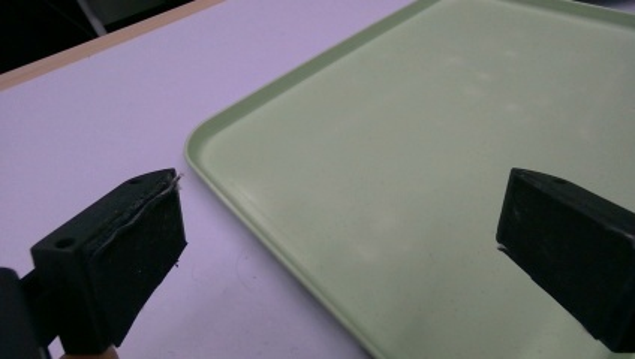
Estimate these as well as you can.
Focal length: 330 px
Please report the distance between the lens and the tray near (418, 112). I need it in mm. I'd estimate 249 millimeters.
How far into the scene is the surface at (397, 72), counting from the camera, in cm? About 28.6 centimeters from the camera.
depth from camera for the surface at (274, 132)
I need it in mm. Looks like 249 millimeters.
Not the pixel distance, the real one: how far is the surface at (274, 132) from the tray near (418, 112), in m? Looks like 0.111 meters.
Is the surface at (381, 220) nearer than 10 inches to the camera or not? Yes
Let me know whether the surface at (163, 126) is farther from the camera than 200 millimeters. Yes
